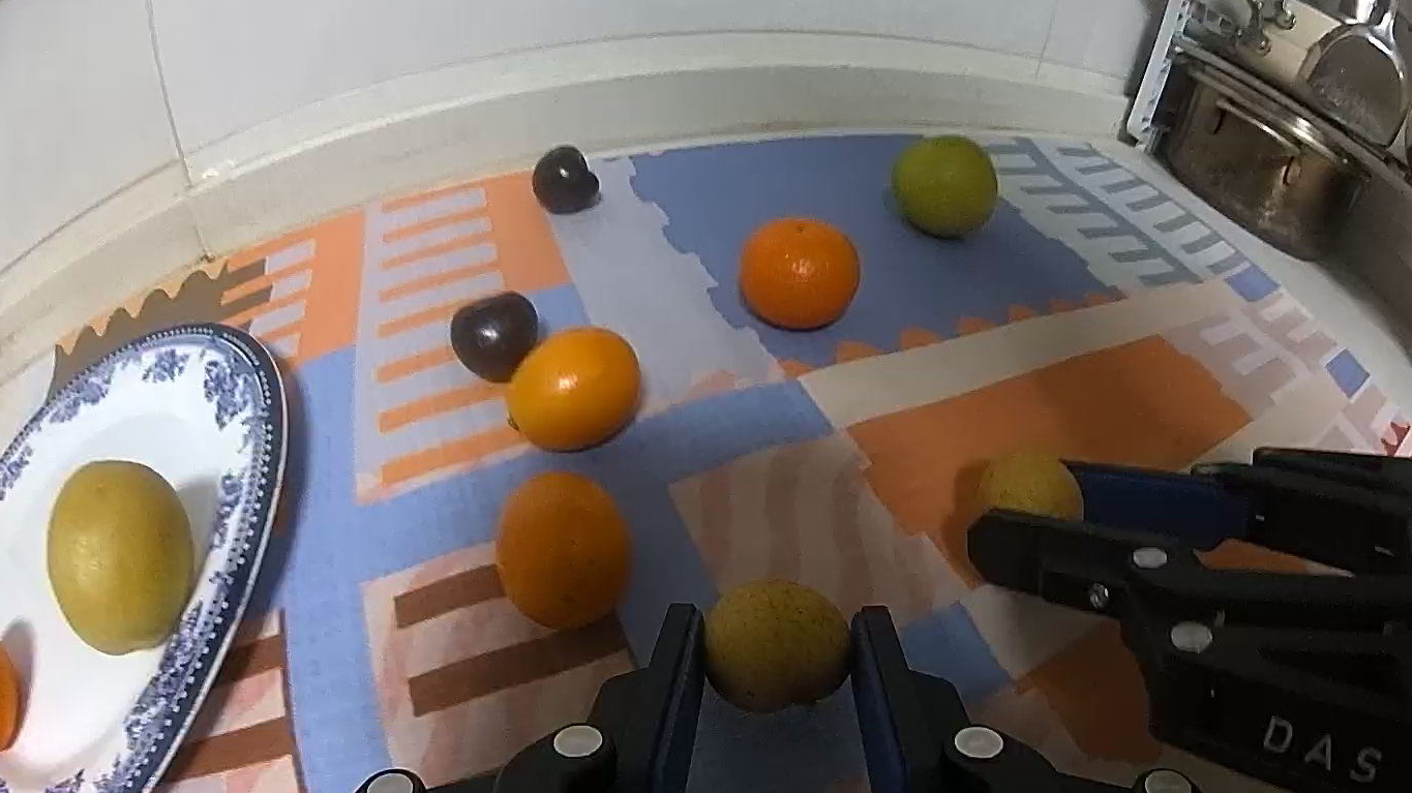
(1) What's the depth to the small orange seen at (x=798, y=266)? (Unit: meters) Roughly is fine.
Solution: approx. 0.19 meters
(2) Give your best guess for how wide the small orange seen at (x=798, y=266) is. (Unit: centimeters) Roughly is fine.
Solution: approx. 4 centimeters
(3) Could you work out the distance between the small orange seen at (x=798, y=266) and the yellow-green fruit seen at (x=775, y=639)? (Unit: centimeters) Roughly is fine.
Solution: approx. 13 centimeters
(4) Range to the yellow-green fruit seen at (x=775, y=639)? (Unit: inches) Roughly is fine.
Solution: approx. 4 inches
